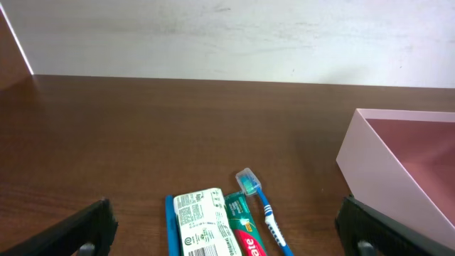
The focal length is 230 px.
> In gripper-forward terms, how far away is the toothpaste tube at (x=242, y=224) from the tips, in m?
around 0.107 metres
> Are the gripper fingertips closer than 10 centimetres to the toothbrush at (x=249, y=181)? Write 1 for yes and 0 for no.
0
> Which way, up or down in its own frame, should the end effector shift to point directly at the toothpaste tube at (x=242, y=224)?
down
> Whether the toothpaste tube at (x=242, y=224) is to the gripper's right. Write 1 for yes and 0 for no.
1
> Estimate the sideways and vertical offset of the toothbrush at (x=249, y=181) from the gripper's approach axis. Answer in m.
0.028 metres right, then 0.124 metres down
